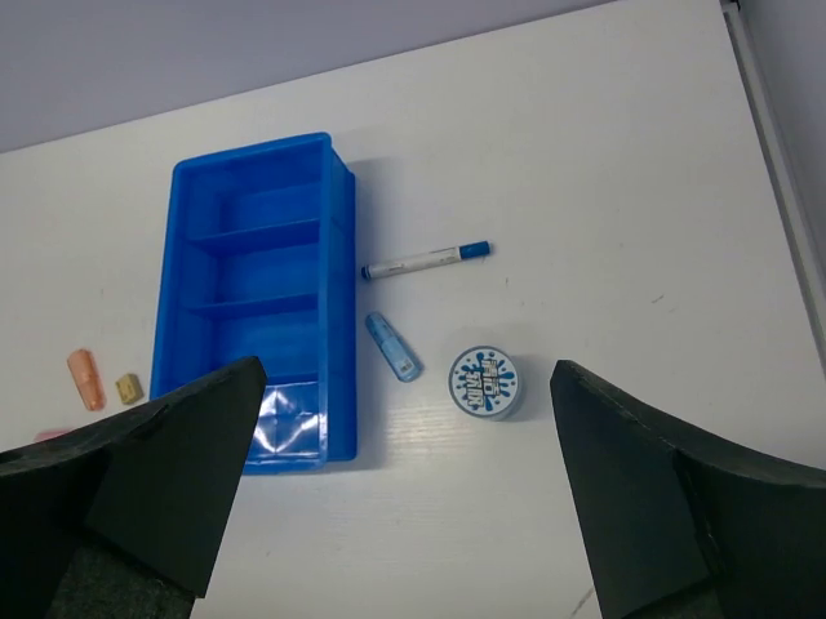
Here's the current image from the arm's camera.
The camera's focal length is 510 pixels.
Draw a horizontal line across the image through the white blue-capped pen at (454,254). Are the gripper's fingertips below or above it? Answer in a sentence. The gripper's fingertips appear below the white blue-capped pen at (454,254) in the image.
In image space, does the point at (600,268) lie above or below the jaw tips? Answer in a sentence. The point at (600,268) appears above the jaw tips in the image.
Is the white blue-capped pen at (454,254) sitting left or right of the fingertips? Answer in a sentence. Aligning the TCP with the white blue-capped pen at (454,254) requires a shift to the right.
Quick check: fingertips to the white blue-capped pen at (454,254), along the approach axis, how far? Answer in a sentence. Measured along the approach axis, the fingertips are short of the white blue-capped pen at (454,254) by 12.5 in.
